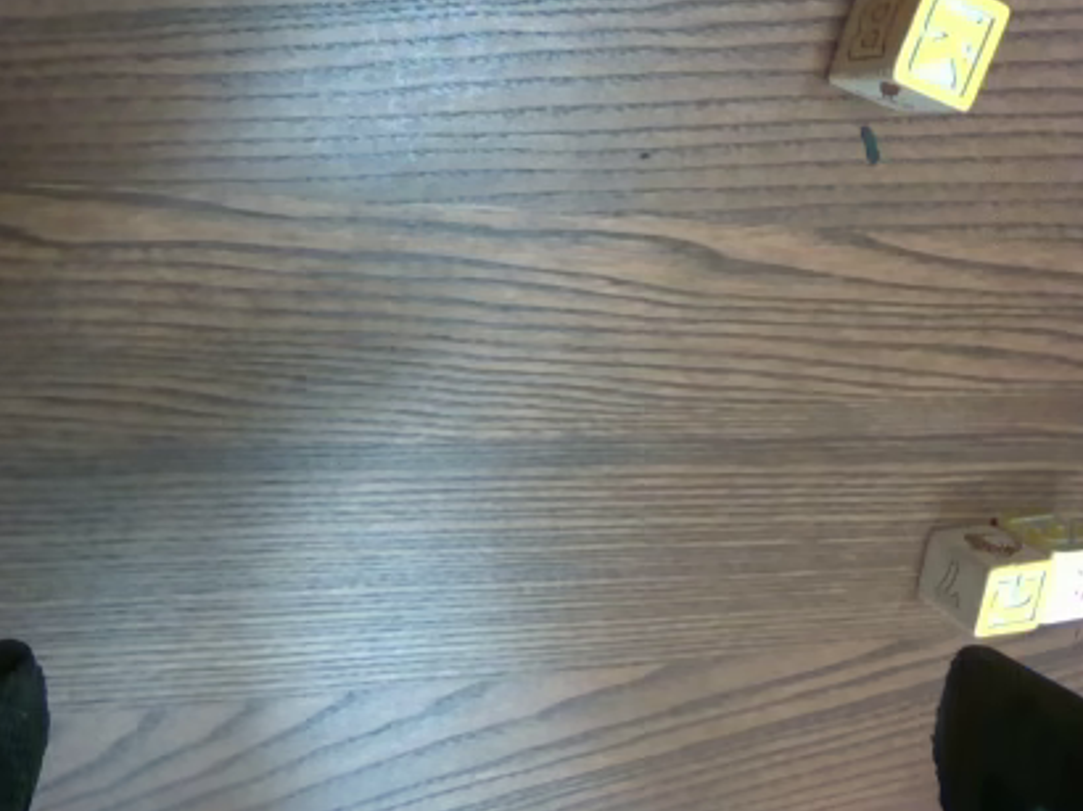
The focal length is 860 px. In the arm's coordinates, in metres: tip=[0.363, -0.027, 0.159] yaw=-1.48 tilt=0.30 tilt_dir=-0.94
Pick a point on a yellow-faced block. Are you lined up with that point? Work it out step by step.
Yellow-faced block: at (925, 27)
Going straight down, the gripper lands at: (329, 335)
Error right in the image ≈ 0.162 m
Error up in the image ≈ 0.087 m
Image right, in the arm's axes = (cos(yaw), sin(yaw)) = (cos(-1.48), sin(-1.48)) = (0.091, -0.996)
Image up, in the arm's axes = (-sin(yaw), cos(yaw)) = (0.996, 0.091)
Move = error right * image right + error up * image up = 0.162 * (0.091, -0.996) + 0.087 * (0.996, 0.091) = (0.101, -0.153) m
Goal = tip + move = (0.363, -0.027) + (0.101, -0.153) = (0.464, -0.180) m
Distance to move = sqrt(0.101^2 + (-0.153)^2) = 0.183 m
Lined up (within 0.02 m)? 0.183 >= 0.02, so no
